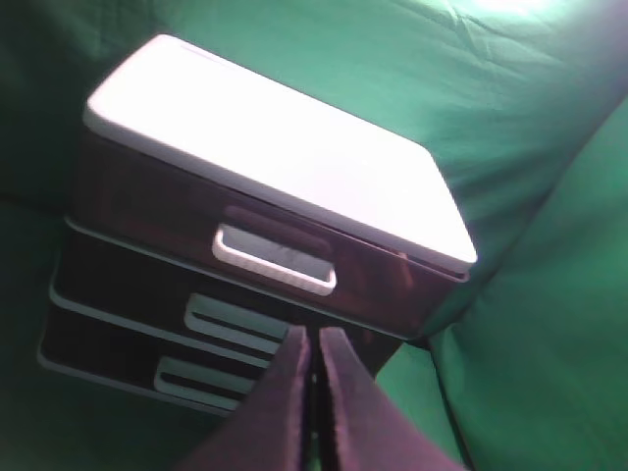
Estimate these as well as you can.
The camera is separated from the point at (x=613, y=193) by 53.9 cm.
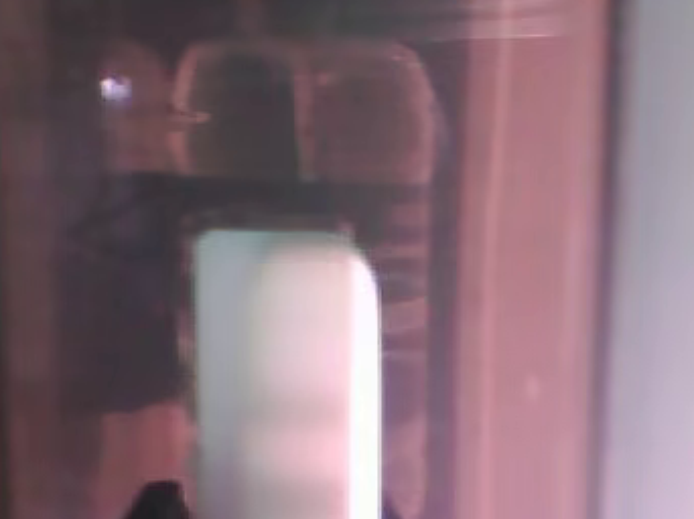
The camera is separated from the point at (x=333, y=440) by 9.6 cm.
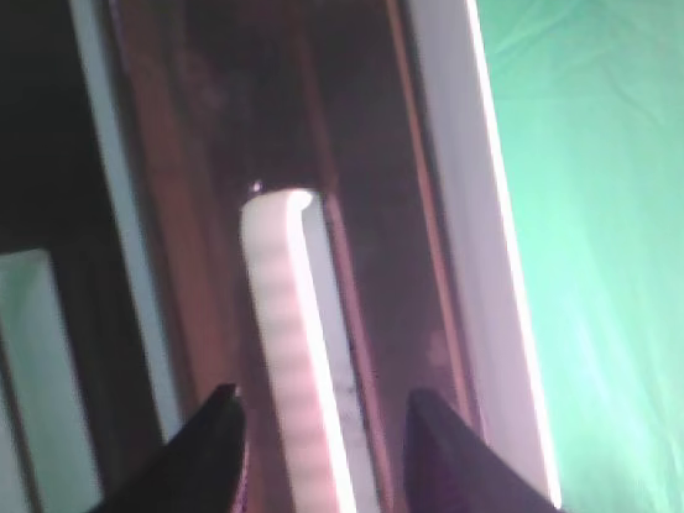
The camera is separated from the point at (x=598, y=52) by 34.8 cm.
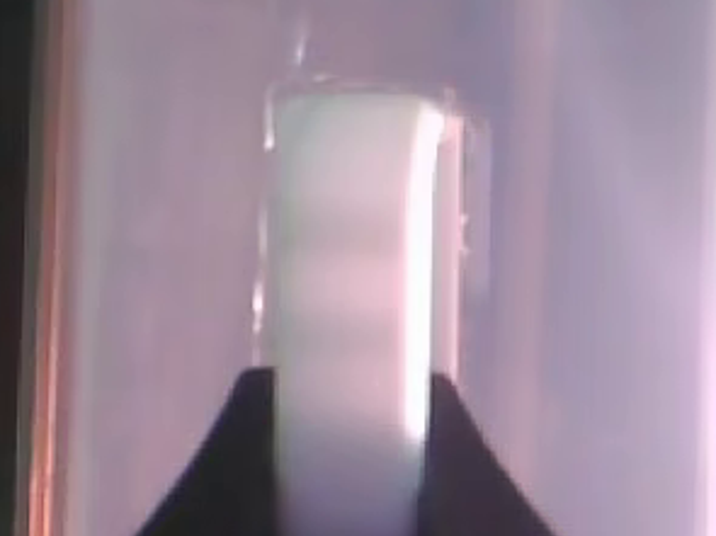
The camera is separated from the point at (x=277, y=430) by 10.3 cm.
